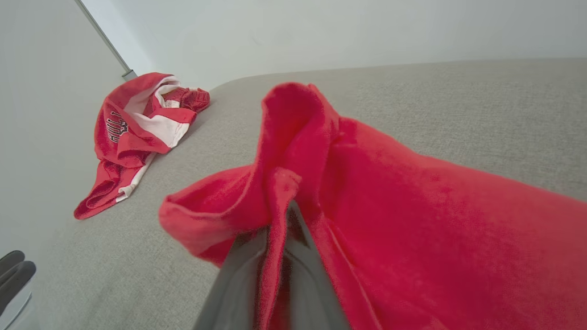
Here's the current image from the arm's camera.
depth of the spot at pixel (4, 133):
0.721 metres
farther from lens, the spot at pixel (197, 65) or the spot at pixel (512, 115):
The spot at pixel (197, 65)
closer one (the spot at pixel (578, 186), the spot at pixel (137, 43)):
The spot at pixel (578, 186)
